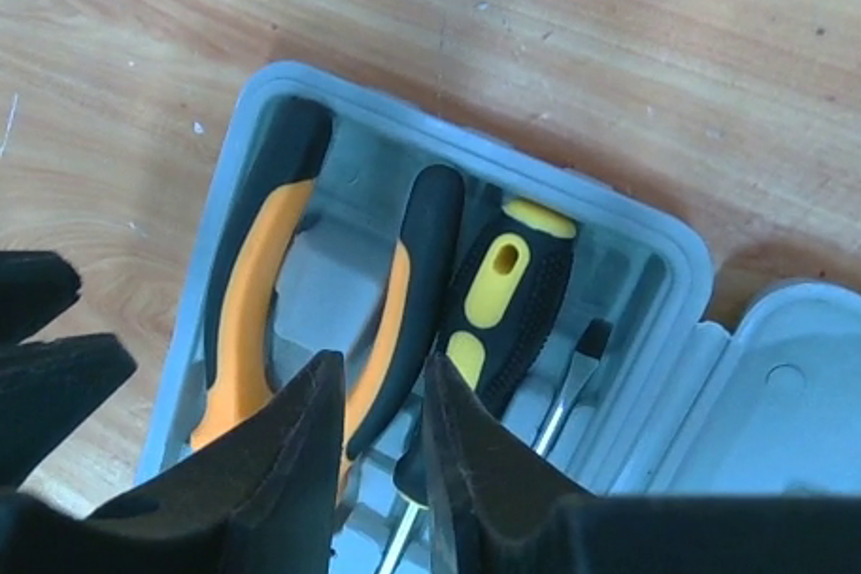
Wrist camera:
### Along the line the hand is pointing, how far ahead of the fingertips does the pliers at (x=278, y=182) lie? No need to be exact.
0.05m

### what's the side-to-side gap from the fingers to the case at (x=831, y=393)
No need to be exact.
0.10m to the right

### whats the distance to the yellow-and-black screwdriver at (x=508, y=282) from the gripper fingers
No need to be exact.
0.04m

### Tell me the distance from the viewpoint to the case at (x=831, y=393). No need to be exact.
0.17m

